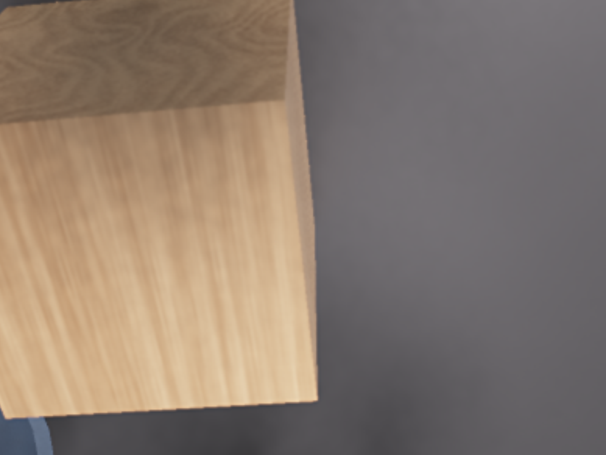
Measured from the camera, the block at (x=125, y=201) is 0.09 m away.
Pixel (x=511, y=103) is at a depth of 0.13 m.
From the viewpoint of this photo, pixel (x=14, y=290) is 0.10 m away.
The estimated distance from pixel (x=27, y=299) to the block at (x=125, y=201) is 0.02 m.
